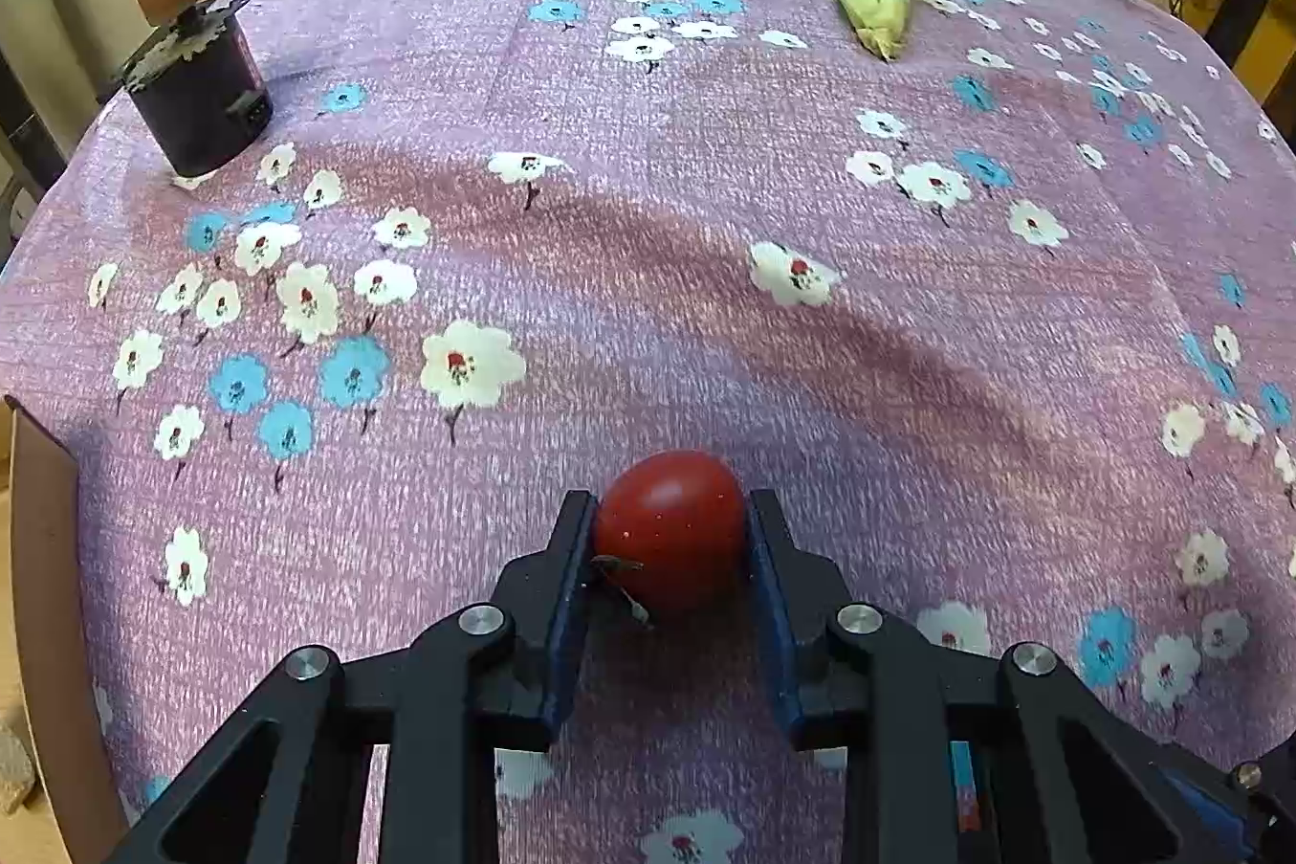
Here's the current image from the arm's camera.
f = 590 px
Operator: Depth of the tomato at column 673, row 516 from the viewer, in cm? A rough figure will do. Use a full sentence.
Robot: The tomato at column 673, row 516 appears at a camera distance of 10 cm.
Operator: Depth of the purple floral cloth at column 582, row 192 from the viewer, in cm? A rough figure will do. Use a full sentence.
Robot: The purple floral cloth at column 582, row 192 appears at a camera distance of 15 cm.
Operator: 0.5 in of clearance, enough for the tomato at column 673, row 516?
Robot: no
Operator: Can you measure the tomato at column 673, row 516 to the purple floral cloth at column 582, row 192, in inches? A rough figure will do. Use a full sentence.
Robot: The straight-line distance between the tomato at column 673, row 516 and the purple floral cloth at column 582, row 192 is 4 in.
